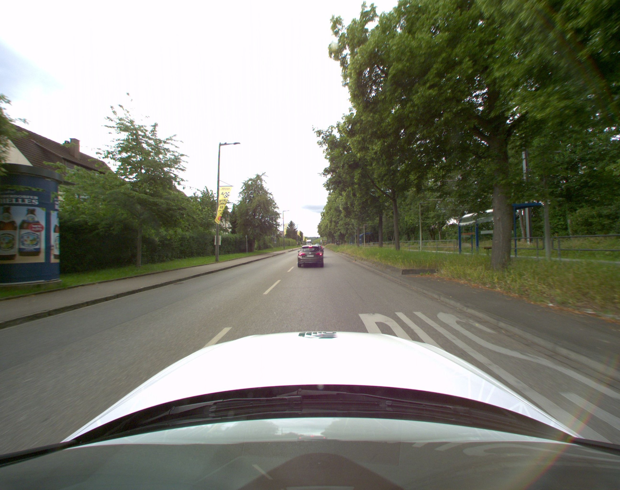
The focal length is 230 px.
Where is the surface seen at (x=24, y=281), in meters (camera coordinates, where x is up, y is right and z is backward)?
(-1.21, -9.48, -7.59)

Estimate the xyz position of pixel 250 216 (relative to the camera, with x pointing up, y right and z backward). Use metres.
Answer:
(4.22, -10.11, -36.93)

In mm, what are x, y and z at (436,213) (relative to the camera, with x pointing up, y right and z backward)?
(4641, 19368, -36677)

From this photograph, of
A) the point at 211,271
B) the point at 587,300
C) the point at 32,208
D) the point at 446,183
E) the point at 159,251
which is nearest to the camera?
the point at 587,300

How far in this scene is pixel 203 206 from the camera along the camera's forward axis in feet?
100

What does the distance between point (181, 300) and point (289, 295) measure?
330 centimetres

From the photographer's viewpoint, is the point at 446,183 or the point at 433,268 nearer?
the point at 433,268

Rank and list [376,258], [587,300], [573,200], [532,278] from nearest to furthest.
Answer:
[587,300], [532,278], [376,258], [573,200]

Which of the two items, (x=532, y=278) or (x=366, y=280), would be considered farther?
(x=366, y=280)

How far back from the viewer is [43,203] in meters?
8.01

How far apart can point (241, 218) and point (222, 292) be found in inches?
1274

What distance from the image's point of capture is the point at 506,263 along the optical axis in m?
7.98

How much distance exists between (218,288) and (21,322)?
473 centimetres

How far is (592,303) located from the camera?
14.8ft

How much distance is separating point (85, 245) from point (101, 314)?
32.7 ft

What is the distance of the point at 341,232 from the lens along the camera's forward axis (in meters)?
47.4

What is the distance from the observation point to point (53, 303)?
21.4 ft

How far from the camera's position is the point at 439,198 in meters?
11.5

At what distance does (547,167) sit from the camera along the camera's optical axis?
7.03 meters

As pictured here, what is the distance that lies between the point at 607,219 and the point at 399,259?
18.6 meters

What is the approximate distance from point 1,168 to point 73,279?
178 inches

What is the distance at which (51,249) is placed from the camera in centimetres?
816

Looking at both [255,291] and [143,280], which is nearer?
[255,291]
